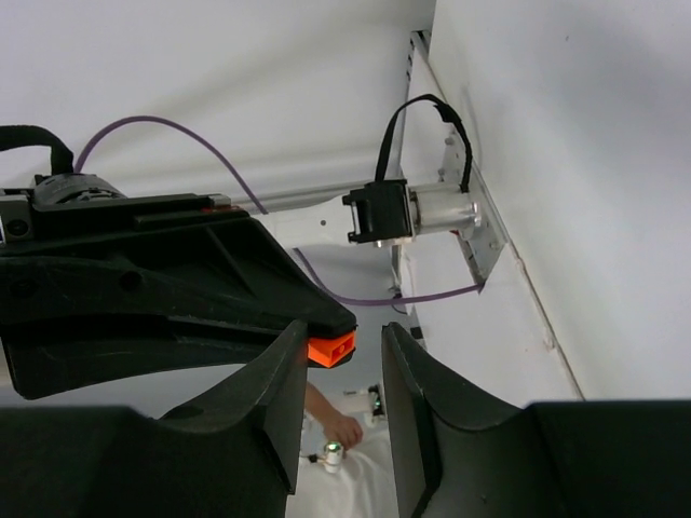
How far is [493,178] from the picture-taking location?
1.631ft

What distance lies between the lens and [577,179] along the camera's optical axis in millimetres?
346

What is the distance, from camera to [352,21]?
69.2 centimetres

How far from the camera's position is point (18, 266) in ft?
0.453

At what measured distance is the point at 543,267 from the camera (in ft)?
1.373

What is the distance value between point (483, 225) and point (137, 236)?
0.443 meters

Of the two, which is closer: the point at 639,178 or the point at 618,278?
the point at 639,178

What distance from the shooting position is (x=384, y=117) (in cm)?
86.4

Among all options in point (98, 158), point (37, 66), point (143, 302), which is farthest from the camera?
point (98, 158)

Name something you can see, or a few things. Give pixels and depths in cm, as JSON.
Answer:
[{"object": "black strap", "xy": [468, 167], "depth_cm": 52.1}, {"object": "orange lego", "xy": [332, 348], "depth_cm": 14.9}]

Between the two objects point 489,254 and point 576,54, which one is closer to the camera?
point 576,54

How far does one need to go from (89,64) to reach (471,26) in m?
0.603

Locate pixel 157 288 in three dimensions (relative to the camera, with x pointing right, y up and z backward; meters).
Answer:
(-0.071, -0.009, -0.152)

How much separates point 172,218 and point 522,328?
40.8 centimetres

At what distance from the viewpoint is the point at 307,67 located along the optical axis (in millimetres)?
749

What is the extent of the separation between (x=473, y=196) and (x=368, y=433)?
775 millimetres

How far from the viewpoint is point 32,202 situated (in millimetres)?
155

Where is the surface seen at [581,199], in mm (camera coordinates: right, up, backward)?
(186, 53, -343)
